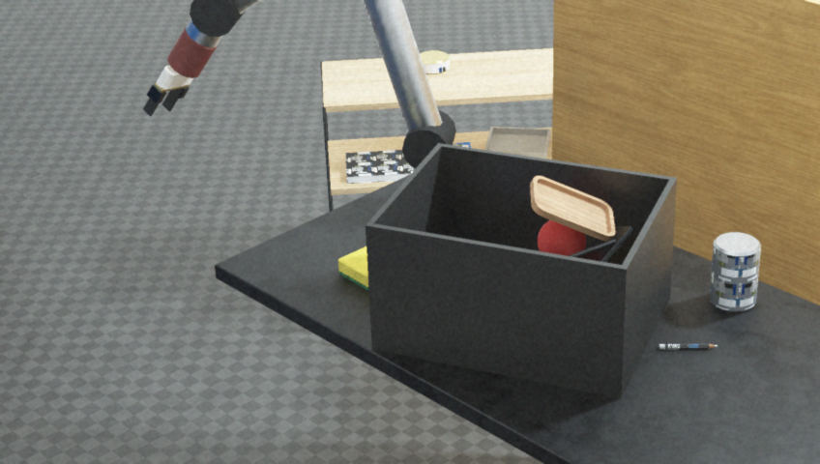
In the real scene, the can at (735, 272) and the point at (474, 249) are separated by 46 centimeters, point to point.
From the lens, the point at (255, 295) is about 253 centimeters away.
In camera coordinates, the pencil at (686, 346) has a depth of 231 centimeters.
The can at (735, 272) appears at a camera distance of 236 centimeters.
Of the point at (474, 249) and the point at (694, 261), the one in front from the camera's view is the point at (474, 249).
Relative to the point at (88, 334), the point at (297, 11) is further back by 219 centimeters.
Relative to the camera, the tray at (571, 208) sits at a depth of 233 centimeters.
